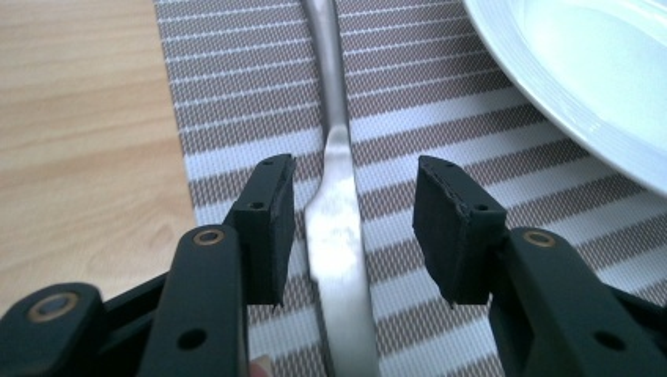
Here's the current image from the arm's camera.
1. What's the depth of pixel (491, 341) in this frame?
about 116 millimetres
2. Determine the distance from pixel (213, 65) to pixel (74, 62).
about 57 millimetres
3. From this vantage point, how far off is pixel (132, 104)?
about 139 millimetres
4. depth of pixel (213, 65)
about 152 millimetres
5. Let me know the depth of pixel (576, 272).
about 60 millimetres
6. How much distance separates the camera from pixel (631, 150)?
about 119 millimetres
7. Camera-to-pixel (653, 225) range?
about 144 millimetres
